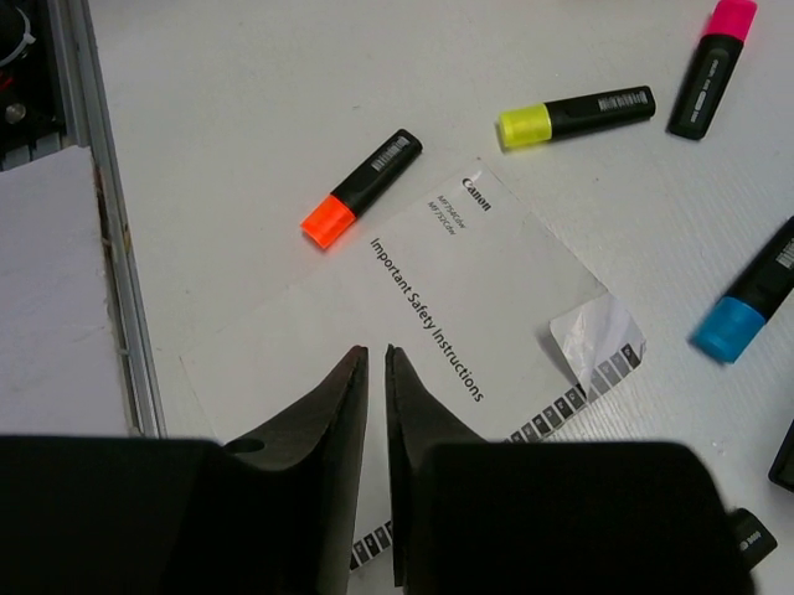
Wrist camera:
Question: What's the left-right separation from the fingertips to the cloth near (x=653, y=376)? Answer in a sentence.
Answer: I can't find the cloth in this picture.

